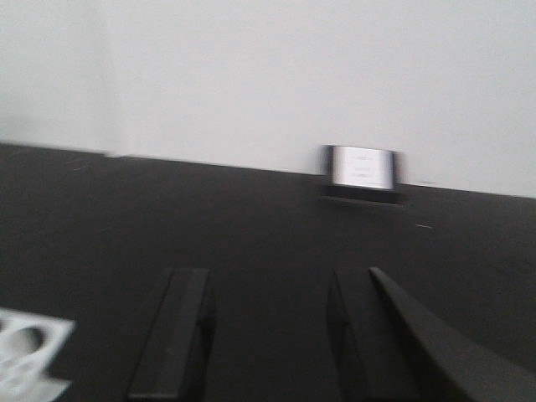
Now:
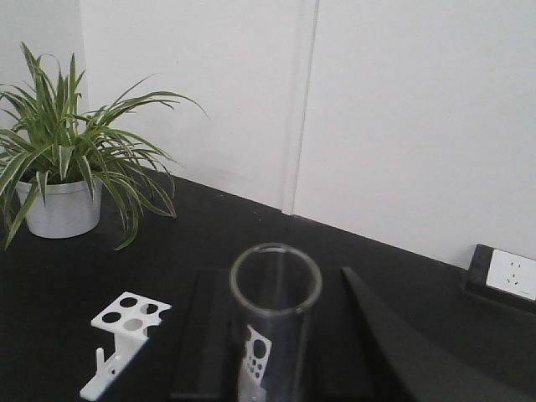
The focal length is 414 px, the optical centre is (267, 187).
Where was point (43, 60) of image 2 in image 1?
out of view
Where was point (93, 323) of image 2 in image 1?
out of view
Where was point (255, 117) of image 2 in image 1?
[38, 39]
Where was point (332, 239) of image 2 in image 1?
[171, 174]
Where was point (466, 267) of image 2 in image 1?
[315, 171]
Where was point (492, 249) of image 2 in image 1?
[335, 147]
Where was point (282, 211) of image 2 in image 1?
[107, 154]
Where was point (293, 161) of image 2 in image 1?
[104, 89]
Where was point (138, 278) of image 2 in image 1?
out of view
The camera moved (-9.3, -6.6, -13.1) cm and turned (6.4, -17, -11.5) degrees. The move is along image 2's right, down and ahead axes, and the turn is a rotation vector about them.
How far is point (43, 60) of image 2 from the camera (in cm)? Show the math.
Match in image 1: out of view, so can't triangulate
Depth by eye: about 114.5 cm
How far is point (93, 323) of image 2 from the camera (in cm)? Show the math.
Match in image 1: out of view, so can't triangulate
Depth by eye: about 51.8 cm
